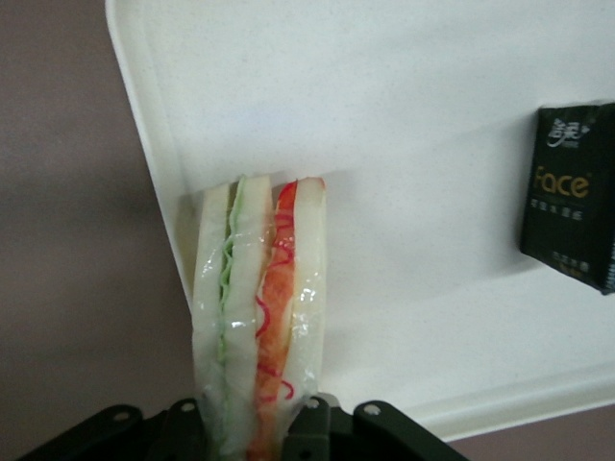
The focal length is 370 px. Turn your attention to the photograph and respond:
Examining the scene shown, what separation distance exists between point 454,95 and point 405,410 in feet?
0.59

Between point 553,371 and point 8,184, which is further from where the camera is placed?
point 553,371

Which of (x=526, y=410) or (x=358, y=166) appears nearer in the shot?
(x=358, y=166)

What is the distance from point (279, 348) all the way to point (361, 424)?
32 mm

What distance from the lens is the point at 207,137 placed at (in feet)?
0.56

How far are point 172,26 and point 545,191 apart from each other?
7.33 inches

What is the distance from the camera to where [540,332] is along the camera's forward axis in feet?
0.72

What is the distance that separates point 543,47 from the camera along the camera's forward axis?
0.584 ft

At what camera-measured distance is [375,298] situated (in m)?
0.20

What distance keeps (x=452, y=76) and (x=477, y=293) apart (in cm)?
11.6

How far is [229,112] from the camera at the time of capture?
17.0 centimetres

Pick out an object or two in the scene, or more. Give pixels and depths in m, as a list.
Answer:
- black packet (570, 193): 0.162 m
- sandwich (258, 317): 0.115 m

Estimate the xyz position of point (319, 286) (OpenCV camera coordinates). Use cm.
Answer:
(0.3, 1.7, 12.4)

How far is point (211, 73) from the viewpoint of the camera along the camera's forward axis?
165 millimetres

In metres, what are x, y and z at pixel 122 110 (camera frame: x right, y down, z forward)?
(-0.085, -0.057, 0.168)

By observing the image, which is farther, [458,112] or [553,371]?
[553,371]

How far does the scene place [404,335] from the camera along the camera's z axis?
0.21 meters

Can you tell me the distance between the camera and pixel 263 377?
4.40 inches
